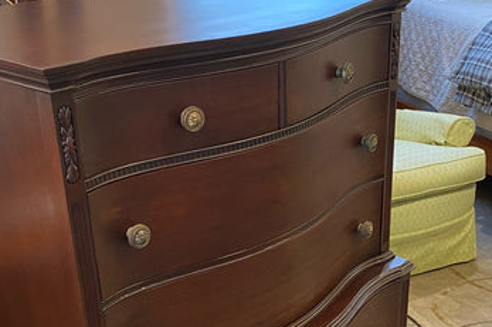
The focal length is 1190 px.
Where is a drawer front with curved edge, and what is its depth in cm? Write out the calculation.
Pixel: (247, 177)
Edge pixels: (97, 254), (386, 135)
Apparent size = √((386 − 97)² + (254 − 135)²) = 313 px
Real size ≈ 75.9 cm
Depth = focal length × real size ÷ apparent size = 1190 × 75.9 ÷ 313 = 288.6 cm
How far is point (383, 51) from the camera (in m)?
3.180
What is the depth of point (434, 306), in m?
4.909
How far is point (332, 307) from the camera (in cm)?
323.1
